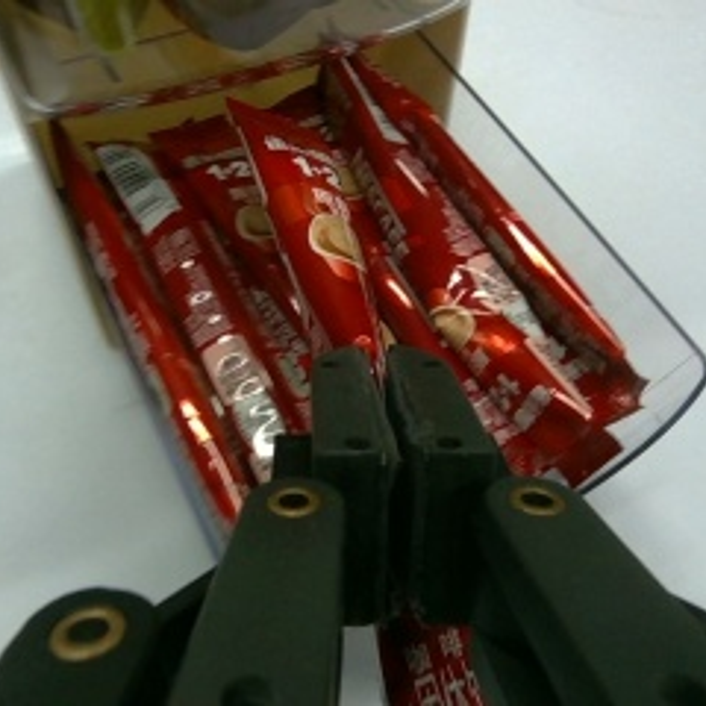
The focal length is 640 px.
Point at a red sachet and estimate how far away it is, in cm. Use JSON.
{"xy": [148, 325], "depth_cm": 14.9}
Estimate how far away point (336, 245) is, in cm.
13.1
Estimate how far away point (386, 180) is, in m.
0.18
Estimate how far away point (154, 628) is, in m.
0.06
